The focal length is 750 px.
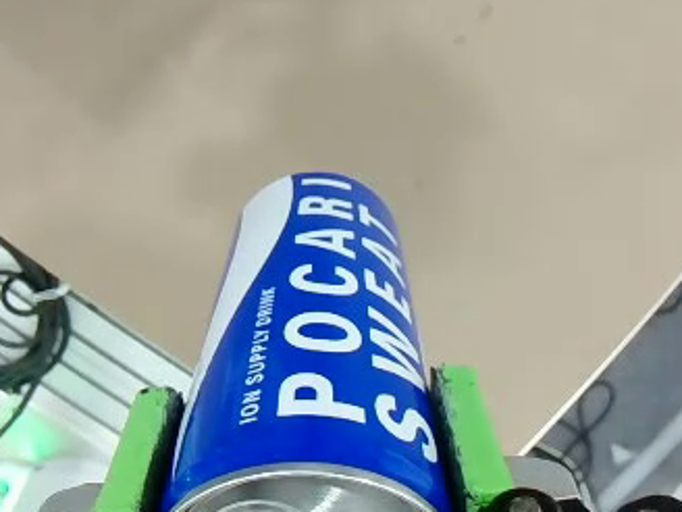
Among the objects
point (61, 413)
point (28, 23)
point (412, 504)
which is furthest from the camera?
point (61, 413)

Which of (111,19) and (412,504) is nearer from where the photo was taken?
(412,504)

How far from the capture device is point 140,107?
1.376ft

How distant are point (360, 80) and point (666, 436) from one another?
1.465 m

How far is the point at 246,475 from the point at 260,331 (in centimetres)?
3.6

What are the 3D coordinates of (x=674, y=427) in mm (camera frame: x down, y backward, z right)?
(396, -1582, 757)

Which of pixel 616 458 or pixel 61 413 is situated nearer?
pixel 61 413

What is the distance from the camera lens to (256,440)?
0.109 m

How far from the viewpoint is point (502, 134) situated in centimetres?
44.2

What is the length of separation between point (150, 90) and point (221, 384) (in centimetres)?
32.5

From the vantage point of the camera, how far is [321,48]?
0.417 meters

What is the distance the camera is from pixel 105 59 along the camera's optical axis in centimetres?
40.9

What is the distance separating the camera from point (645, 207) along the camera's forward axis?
465 mm

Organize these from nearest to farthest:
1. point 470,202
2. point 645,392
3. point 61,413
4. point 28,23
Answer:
1. point 28,23
2. point 470,202
3. point 61,413
4. point 645,392

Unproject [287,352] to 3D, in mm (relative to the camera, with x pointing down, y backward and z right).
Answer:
(16, -128, -9)

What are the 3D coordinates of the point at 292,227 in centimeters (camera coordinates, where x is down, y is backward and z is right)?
(-0.6, -17.1, -1.1)

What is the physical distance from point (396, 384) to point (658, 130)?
15.27 inches

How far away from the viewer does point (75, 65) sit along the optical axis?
408 millimetres

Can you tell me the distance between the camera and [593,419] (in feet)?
5.076

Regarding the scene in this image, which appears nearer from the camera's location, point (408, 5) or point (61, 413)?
point (408, 5)

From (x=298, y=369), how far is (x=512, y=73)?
0.349m

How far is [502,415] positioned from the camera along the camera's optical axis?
505 millimetres

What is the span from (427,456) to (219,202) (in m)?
0.341
